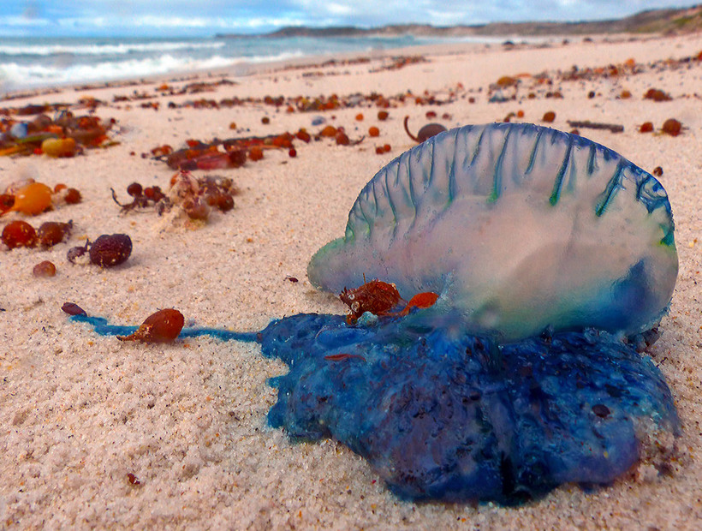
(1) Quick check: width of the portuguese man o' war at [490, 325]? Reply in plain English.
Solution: The portuguese man o' war at [490, 325] has a width of 125 mm.
